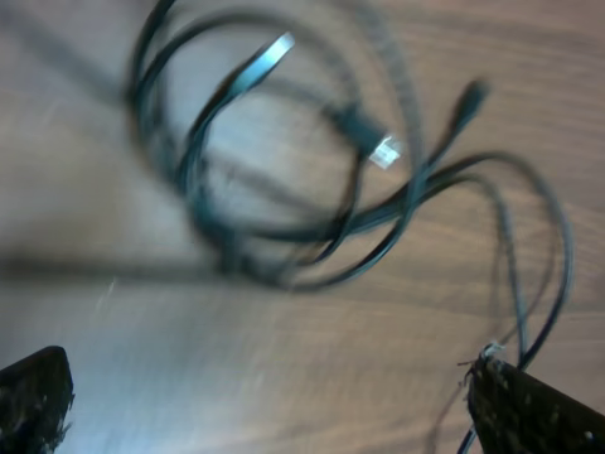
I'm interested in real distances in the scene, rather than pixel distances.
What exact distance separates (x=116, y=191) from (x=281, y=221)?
0.287 feet

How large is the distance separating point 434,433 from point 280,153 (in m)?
0.22

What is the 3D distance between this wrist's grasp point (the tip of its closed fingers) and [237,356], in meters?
0.14

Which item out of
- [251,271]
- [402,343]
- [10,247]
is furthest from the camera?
[402,343]

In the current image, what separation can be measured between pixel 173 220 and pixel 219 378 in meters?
0.09

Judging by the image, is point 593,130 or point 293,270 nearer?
point 293,270

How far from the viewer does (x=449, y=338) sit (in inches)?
11.26

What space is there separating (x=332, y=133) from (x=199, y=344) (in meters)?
0.14

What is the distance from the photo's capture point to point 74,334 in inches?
7.62

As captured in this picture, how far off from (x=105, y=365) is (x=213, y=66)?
162 millimetres

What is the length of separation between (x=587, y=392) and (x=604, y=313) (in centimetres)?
6.7

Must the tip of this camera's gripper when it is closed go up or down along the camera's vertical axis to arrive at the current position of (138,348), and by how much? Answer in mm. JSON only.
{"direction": "down", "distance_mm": 29}

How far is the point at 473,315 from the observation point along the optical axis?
0.29 metres

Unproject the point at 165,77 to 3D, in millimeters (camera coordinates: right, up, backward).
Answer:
(-68, 74, -198)

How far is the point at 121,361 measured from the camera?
203 millimetres

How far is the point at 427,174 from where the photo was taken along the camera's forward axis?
0.867 ft

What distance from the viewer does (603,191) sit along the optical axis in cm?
33.0

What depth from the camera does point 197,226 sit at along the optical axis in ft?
0.69

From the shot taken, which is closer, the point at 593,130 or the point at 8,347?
the point at 8,347

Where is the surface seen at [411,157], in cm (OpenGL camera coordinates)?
(6.7, 4.3, -25.8)

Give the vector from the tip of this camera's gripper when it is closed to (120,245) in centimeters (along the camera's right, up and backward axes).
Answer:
(-8.3, 2.5, -10.3)

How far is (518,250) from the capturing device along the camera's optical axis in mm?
302

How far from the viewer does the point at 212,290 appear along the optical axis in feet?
0.72

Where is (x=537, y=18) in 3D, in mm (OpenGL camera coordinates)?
(159, 141, -286)

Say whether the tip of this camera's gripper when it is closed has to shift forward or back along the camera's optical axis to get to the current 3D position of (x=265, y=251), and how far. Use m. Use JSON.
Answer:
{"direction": "forward", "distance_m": 0.133}

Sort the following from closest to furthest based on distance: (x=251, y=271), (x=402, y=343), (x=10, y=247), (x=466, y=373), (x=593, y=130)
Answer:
(x=10, y=247), (x=251, y=271), (x=402, y=343), (x=466, y=373), (x=593, y=130)
